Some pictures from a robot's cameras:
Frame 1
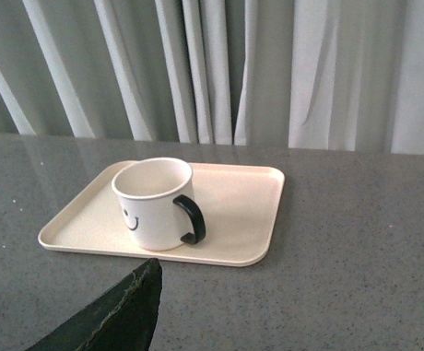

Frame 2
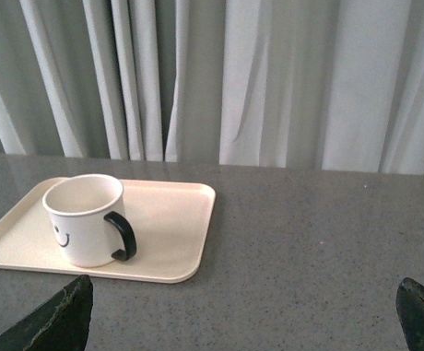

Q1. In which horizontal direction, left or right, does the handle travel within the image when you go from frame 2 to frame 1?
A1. right

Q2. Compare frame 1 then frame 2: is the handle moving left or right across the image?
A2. left

